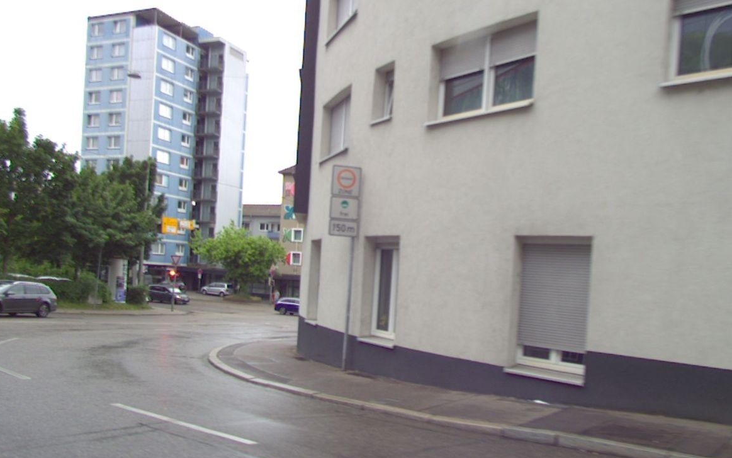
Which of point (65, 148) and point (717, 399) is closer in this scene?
point (717, 399)

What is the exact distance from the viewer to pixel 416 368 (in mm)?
10821

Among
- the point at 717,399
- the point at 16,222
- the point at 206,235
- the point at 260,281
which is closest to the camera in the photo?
the point at 717,399

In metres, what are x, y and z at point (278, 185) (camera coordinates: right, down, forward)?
(-10.63, -5.09, 77.67)

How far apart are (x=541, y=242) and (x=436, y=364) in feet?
8.74

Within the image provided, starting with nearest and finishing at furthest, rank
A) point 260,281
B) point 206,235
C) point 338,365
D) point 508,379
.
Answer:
point 508,379 < point 338,365 < point 206,235 < point 260,281

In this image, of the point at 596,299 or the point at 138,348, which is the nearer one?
the point at 596,299

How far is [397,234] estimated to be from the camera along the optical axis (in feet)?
39.5

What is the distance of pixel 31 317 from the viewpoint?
84.4ft

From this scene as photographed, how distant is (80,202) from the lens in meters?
40.5

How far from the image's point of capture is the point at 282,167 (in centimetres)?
7836

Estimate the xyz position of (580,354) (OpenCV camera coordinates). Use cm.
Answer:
(324, 184, 930)

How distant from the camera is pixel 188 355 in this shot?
1612 centimetres

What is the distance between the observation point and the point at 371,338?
12.5m

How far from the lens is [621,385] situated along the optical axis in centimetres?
816

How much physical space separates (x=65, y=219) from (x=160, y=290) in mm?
22307

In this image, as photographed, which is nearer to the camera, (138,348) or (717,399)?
(717,399)

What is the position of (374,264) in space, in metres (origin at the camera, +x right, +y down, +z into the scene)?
(0.19, 0.70, 12.57)

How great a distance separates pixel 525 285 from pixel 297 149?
914 cm

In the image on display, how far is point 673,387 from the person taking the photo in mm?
7702

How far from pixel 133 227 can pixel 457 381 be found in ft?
119

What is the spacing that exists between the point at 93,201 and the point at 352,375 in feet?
108

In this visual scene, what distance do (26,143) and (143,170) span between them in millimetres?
10238
